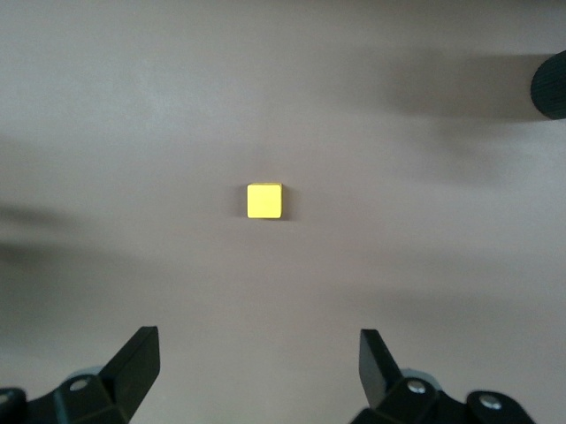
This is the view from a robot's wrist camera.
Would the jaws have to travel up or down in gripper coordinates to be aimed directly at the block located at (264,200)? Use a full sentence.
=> To aim directly at the block located at (264,200), the end effector must shift, in its own frame, up.
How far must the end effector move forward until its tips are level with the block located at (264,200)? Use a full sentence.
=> Measured along the approach axis, the fingertips are short of the block located at (264,200) by 35.5 cm.
